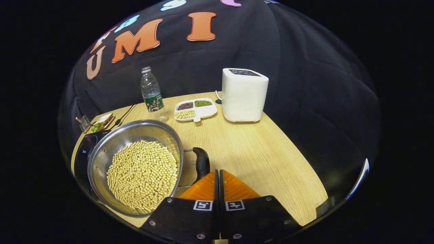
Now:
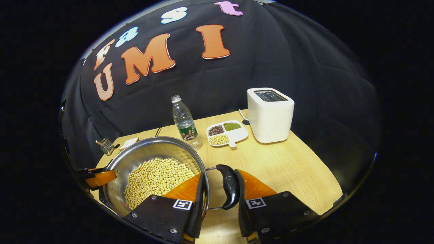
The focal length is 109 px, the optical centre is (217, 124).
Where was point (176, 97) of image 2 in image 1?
[146, 67]
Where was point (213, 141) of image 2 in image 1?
[179, 115]
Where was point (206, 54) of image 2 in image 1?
[192, 36]
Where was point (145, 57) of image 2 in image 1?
[135, 38]
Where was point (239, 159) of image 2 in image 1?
[202, 136]
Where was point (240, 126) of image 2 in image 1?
[211, 103]
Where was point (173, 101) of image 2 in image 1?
[142, 71]
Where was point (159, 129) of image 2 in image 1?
[133, 106]
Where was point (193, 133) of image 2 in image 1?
[157, 104]
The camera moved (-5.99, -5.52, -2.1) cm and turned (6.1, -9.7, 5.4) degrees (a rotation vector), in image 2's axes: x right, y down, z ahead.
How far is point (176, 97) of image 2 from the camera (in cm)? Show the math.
Match in image 1: (146, 67)
Lens distortion: too large to triangulate
Depth ≈ 31.8 cm
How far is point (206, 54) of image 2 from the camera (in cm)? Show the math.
Match in image 1: (192, 36)
Lens distortion: too large to triangulate
Depth ≈ 52.4 cm
